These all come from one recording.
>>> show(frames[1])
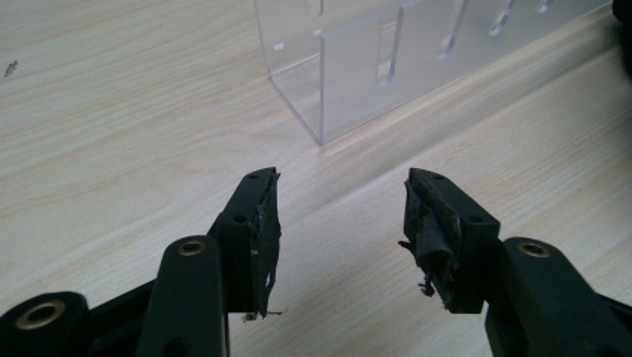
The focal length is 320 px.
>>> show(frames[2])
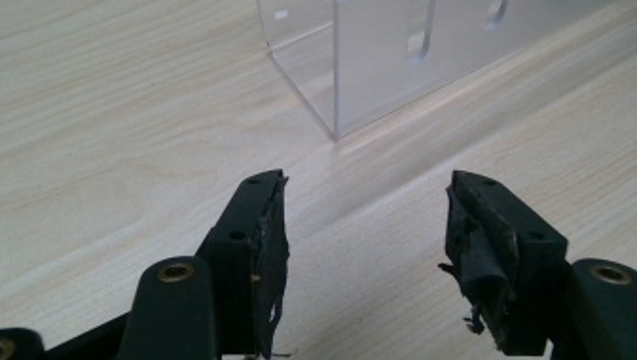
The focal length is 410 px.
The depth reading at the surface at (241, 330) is 8 cm.
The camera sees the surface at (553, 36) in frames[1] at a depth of 23 cm.
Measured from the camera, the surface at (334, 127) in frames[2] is 17 cm away.
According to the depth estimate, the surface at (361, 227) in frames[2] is 16 cm from the camera.
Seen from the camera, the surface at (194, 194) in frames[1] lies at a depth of 17 cm.
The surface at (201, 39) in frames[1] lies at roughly 23 cm from the camera.
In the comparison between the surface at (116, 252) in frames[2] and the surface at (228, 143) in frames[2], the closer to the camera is the surface at (116, 252) in frames[2].
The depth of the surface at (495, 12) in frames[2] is 16 cm.
